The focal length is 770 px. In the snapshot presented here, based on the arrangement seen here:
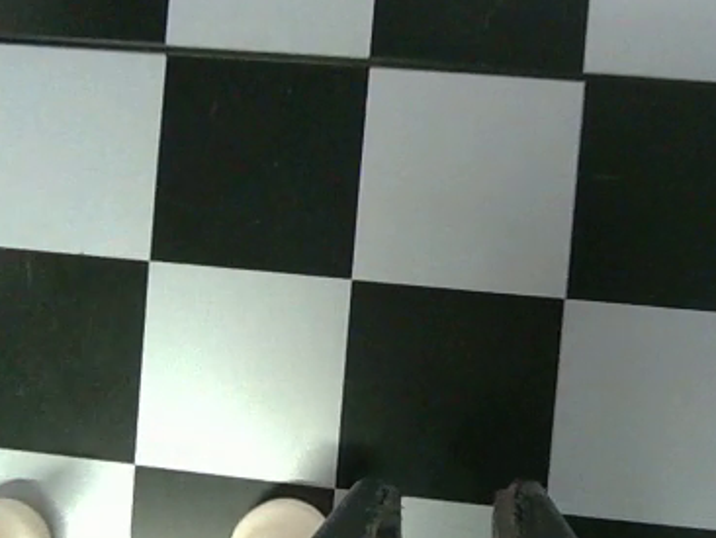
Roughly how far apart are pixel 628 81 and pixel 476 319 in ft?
0.135

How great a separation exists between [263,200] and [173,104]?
0.067 feet

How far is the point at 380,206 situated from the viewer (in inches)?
4.49

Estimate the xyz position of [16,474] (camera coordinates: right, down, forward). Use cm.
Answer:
(-5.3, 3.2, 12.6)

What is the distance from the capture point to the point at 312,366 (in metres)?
0.117

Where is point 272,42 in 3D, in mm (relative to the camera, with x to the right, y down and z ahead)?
(-13, -34, 116)

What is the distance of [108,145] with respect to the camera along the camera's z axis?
122 millimetres

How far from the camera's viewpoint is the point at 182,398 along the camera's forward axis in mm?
121

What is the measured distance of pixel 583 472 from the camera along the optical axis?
0.110m

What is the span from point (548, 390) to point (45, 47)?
3.66 inches

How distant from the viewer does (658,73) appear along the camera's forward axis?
0.106 m

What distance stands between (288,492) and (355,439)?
0.043 ft

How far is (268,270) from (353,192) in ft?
0.057

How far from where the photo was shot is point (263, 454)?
119 mm

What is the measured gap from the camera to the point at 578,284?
0.109 metres

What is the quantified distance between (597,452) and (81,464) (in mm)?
79

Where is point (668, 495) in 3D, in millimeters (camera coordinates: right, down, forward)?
(45, 33, 107)

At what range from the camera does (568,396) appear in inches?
4.32
